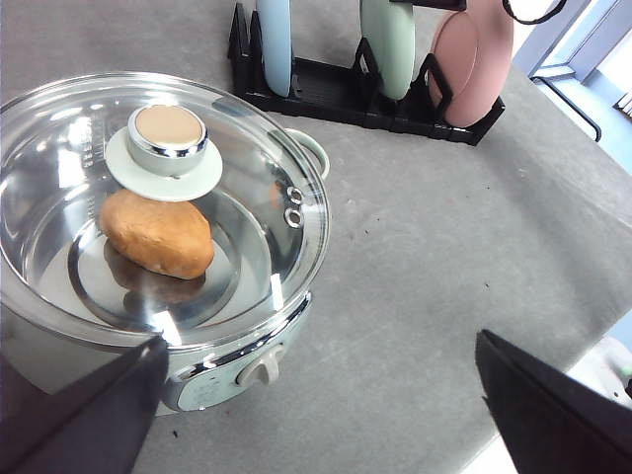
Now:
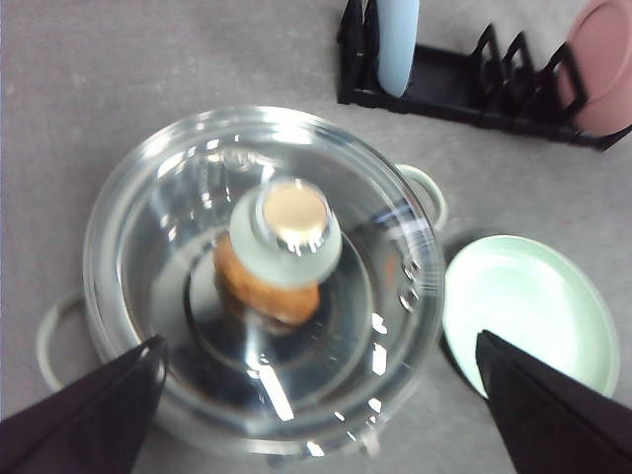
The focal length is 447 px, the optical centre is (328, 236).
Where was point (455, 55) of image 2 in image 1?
[337, 67]
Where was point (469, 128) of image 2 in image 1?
[356, 128]
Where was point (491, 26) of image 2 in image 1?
[363, 39]
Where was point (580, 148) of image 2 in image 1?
[455, 143]
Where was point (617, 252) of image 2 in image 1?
[497, 224]
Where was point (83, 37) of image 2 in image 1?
out of view
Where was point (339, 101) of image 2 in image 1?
hidden
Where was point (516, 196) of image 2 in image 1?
[404, 181]
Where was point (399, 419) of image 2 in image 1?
[310, 378]
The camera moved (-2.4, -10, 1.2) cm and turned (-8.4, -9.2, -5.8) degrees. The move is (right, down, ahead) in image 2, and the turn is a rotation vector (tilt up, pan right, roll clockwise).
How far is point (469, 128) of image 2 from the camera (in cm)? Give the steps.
In image 1: (356, 128)
Lens distortion: small
Corrected for the turn = (356, 128) rotated by (8.4, 9.2, 5.8) degrees = (448, 59)
Parallax in y = 59 - 128 = -69 px
Pixels from centre = 59 - 236 = -177 px
Depth = (focal length * move down - pixels from centre * move ahead) / parallax = (447 * (-10) - (-177) * 1.2) / (-69) = (-4470 - (-212.4)) / (-69) = -4257.6 / (-69) = 61.7 cm
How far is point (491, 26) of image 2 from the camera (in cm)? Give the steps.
In image 1: (363, 39)
Lens distortion: small
Corrected for the turn = (363, 39) rotated by (8.4, 9.2, 5.8) degrees = (469, -44)
Parallax in y = -44 - 26 = -70 px
Pixels from centre = -44 - 236 = -280 px
Depth = (focal length * move down - pixels from centre * move ahead) / parallax = (447 * (-10) - (-280) * 1.2) / (-70) = (-4470 - (-336)) / (-70) = -4134 / (-70) = 59.1 cm
